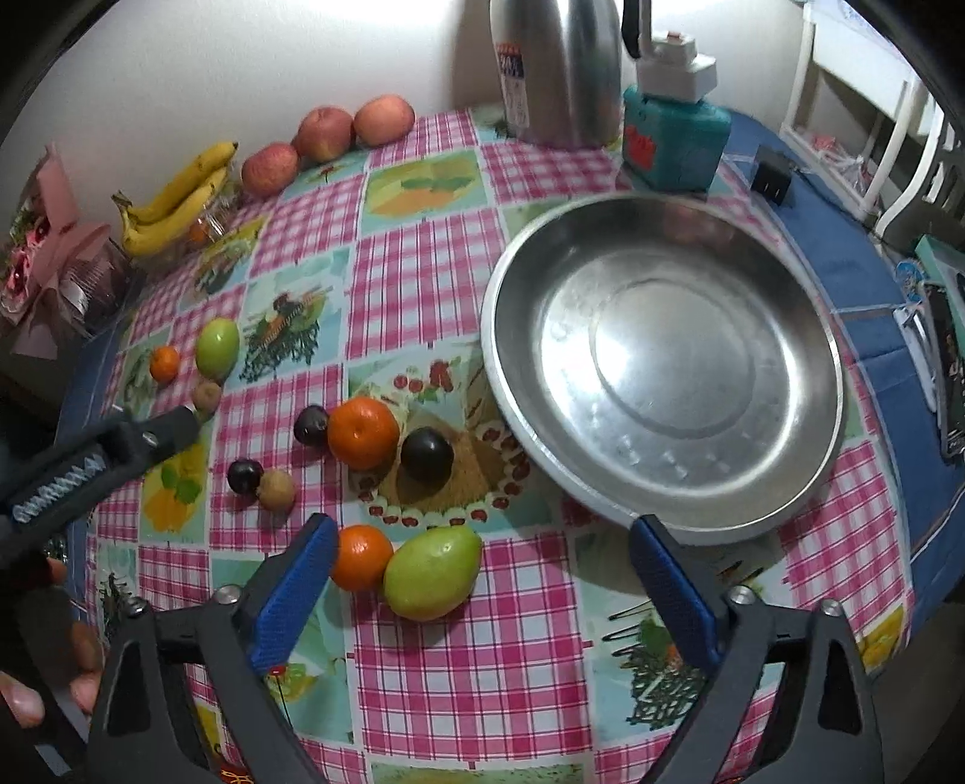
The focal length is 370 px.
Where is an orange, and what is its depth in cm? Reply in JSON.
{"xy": [363, 428], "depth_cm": 18.4}
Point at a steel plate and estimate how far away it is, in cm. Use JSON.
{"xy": [661, 363], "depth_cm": 20.3}
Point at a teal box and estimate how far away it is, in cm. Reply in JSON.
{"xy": [675, 142], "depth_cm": 20.3}
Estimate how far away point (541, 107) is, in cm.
25.8
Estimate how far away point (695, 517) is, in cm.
15.3
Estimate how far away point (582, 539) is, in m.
0.177
